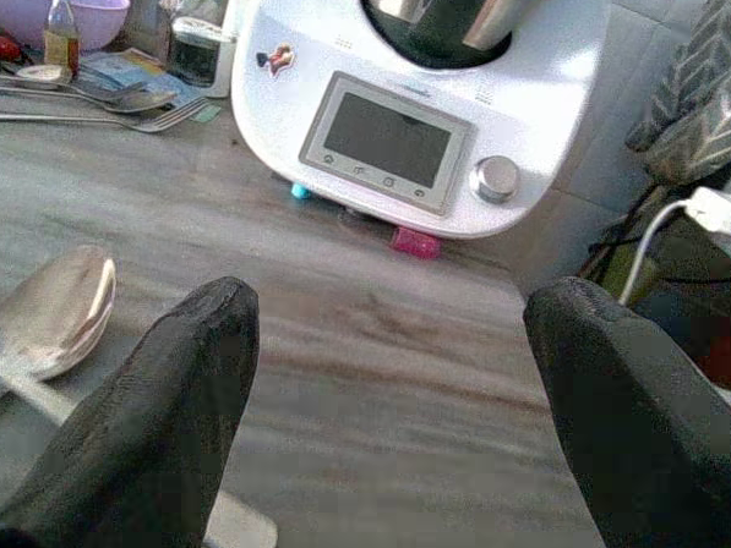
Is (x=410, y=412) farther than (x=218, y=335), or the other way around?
(x=410, y=412)

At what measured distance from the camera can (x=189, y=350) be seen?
70mm

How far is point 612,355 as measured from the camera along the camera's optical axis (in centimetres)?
7.2

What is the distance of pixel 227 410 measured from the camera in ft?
0.269

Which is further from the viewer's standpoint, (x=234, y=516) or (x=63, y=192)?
(x=63, y=192)

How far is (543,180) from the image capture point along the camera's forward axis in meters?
0.407

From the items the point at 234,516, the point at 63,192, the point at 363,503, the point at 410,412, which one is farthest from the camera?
the point at 63,192

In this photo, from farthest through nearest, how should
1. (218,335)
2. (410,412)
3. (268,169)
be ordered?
(268,169)
(410,412)
(218,335)

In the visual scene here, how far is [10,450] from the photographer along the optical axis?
6.52 inches

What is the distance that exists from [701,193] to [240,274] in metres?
0.435

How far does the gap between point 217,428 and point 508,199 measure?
35.7 cm

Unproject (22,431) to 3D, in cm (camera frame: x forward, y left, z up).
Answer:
(17.2, 12.2, -5.6)

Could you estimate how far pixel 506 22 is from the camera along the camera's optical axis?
1.386 ft

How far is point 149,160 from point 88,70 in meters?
0.163

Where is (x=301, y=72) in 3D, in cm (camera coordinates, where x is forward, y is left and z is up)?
(39.6, 5.2, 16.3)

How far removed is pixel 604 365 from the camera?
74 mm

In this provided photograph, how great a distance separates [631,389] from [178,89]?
519mm

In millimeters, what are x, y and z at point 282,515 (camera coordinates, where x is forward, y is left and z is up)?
(179, 31, -89)

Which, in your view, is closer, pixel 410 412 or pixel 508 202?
pixel 410 412

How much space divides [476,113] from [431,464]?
298 millimetres

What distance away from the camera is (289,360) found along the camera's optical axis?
246mm

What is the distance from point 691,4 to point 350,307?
59.6cm

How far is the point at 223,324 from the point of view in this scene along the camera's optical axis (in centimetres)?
8.1
